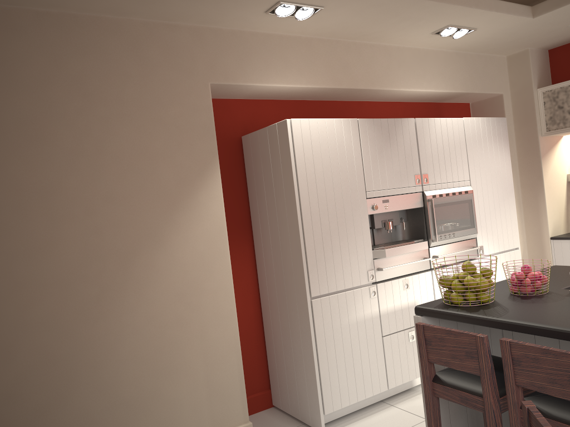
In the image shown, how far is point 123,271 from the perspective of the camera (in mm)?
3137

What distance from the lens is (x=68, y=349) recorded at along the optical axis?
2945 millimetres

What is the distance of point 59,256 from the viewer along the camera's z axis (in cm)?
294

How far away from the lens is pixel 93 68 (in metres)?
3.10

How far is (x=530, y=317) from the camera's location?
2255 mm

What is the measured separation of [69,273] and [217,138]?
5.24 ft

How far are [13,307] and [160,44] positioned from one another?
1893 mm

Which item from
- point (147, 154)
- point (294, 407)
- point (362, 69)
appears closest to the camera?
point (147, 154)

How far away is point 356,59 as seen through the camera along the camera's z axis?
425cm

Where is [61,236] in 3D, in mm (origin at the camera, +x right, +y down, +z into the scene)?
(-1338, 156, 2955)

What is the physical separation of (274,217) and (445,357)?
1810 mm

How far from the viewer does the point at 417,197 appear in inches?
163

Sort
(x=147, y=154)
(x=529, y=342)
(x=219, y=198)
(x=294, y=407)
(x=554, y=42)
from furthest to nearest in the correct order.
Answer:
1. (x=554, y=42)
2. (x=294, y=407)
3. (x=219, y=198)
4. (x=147, y=154)
5. (x=529, y=342)

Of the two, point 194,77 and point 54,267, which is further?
point 194,77

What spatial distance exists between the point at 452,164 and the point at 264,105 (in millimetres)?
1739

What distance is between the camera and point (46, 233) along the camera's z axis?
291 centimetres

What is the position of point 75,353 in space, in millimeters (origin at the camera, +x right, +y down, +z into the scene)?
(-1256, 862, 2966)

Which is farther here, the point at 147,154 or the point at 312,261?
the point at 312,261

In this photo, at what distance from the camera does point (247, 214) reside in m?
4.11

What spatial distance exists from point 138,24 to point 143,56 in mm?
214

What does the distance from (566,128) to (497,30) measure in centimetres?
133

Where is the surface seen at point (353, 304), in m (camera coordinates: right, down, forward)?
(0.52, 0.71, 3.71)

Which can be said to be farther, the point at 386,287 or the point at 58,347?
the point at 386,287
